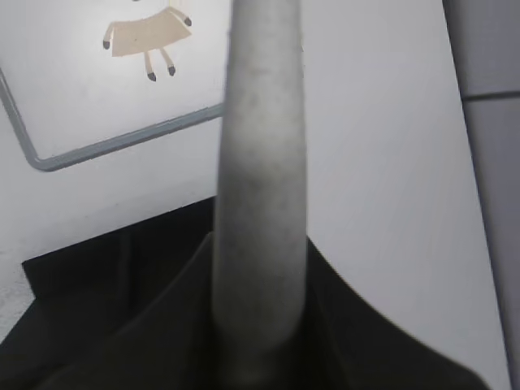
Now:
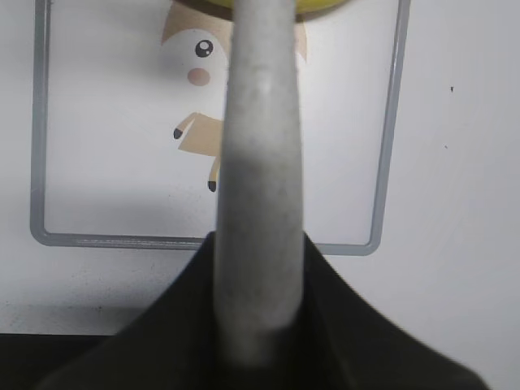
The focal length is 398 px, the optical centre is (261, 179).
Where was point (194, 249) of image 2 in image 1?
[161, 135]
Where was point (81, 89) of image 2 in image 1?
[17, 39]
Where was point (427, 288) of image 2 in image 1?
[356, 98]
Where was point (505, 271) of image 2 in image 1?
[413, 62]
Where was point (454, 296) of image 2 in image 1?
[380, 96]
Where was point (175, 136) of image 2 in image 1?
[105, 47]
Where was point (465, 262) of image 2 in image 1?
[378, 67]
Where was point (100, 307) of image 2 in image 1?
[110, 206]
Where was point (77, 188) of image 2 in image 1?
[49, 118]
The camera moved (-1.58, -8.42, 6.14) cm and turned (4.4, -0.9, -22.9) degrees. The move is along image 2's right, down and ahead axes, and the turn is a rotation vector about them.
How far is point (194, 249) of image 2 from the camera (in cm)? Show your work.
In image 1: (161, 135)
Lens distortion: small
Without the rotation = (161, 135) rotated by (-4.4, 0.9, 22.9) degrees = (187, 131)
Parallax in y = 131 - 249 = -118 px
Pixels from centre = 131 - 179 = -48 px
Depth = (focal length · move down - pixels from centre · move ahead) / parallax = (398 · (-8.42) - (-48) · 6.14) / (-118) = (-3351.16 - (-294.72)) / (-118) = -3056.44 / (-118) = 25.9 cm
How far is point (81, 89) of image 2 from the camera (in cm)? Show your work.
In image 1: (17, 39)
Lens distortion: small
Without the rotation = (17, 39) rotated by (-4.4, 0.9, 22.9) degrees = (97, -6)
Parallax in y = -6 - 89 = -95 px
Pixels from centre = -6 - 179 = -185 px
Depth = (focal length · move down - pixels from centre · move ahead) / parallax = (398 · (-8.42) - (-185) · 6.14) / (-95) = (-3351.16 - (-1135.9)) / (-95) = -2215.26 / (-95) = 23.3 cm
